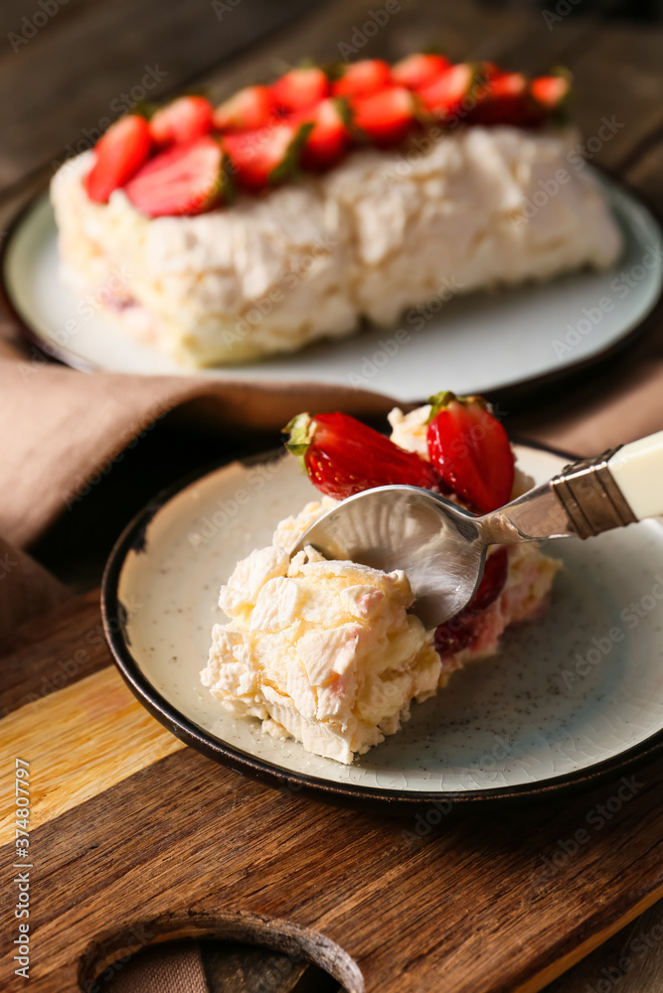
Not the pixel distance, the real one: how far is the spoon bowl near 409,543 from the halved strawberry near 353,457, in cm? I'd say 2.8 cm.
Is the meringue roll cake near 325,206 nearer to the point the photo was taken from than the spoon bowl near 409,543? nope
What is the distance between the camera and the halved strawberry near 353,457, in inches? I'd estimate 16.7 in.
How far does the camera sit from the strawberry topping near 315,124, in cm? About 59.8 cm from the camera.
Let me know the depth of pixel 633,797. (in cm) 40.0 cm or so.
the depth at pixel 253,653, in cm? Maybe 40.1 cm.
